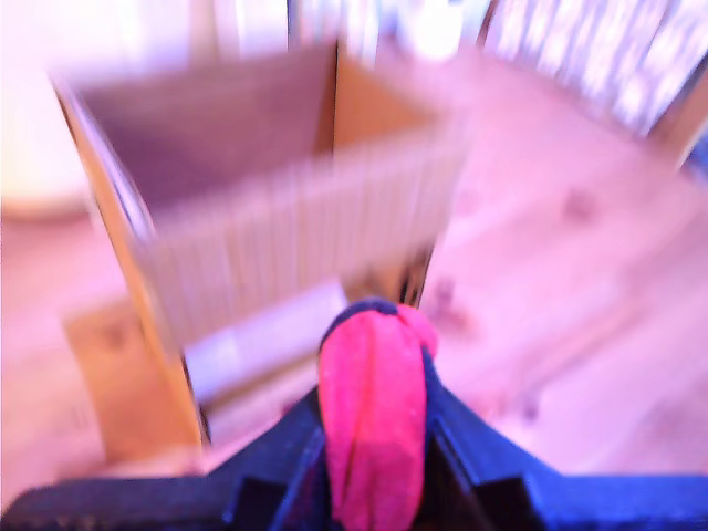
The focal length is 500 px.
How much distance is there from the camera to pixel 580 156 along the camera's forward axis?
0.521m

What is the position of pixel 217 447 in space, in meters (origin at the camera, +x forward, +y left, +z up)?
(0.297, 0.083, -0.105)

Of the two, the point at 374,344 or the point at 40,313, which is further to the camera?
the point at 40,313

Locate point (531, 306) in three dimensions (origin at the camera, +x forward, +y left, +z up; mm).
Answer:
(383, -133, -29)

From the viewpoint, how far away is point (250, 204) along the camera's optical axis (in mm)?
183

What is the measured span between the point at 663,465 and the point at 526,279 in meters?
0.156

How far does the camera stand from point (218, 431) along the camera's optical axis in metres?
0.298

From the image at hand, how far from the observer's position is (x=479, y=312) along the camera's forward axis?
1.236 ft

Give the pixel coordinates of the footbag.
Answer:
(371, 425)

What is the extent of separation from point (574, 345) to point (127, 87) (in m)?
0.325

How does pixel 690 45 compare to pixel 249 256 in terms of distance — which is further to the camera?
pixel 690 45

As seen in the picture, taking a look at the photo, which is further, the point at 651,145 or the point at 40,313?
the point at 651,145

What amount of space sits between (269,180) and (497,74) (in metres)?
0.433

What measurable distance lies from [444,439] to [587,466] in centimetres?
26.5

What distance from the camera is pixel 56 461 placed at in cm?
28.5

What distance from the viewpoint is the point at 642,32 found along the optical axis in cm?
53.7

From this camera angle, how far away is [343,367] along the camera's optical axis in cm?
9.4

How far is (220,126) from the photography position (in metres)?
0.271
